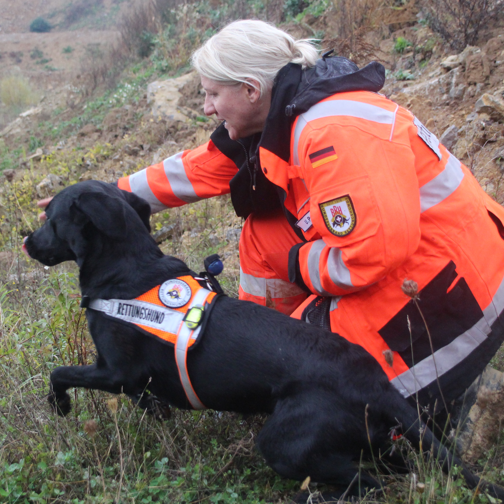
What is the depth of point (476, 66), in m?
5.03
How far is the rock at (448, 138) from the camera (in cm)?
471.1
